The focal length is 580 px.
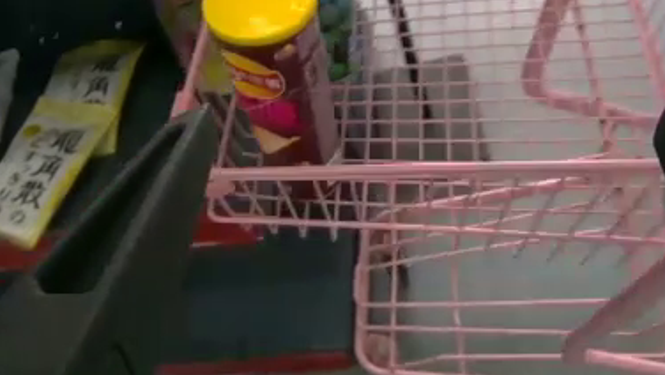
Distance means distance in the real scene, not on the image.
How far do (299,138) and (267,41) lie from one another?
4.16 inches

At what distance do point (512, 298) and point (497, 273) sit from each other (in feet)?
0.166

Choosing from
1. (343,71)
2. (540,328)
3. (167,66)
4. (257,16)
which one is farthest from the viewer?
(540,328)

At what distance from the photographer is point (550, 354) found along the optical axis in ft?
3.052

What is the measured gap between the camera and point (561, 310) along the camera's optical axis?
0.978 metres

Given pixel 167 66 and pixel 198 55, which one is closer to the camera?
pixel 198 55

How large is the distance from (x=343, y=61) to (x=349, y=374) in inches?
25.25

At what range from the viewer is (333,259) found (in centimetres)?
101.4

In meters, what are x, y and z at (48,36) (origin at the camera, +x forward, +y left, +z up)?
(0.842, 0.397, 0.214)

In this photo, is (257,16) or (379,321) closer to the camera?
(257,16)

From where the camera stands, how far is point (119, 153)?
0.743 m

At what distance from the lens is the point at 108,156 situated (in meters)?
0.749

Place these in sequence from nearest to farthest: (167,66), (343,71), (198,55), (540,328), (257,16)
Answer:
(257,16) < (198,55) < (343,71) < (167,66) < (540,328)

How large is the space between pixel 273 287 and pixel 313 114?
653 millimetres

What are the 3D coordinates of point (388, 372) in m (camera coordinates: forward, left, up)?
(0.912, -0.087, -0.284)

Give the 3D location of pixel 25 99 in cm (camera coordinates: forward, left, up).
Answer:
(85.0, 42.8, 12.5)

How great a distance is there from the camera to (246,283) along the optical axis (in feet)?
3.426

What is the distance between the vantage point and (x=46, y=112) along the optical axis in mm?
791

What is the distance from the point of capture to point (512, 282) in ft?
3.369

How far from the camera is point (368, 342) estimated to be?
0.956 m

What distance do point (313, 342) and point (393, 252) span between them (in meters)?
0.199

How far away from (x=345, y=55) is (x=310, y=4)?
0.728 ft

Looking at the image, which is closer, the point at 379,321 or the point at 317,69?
the point at 317,69
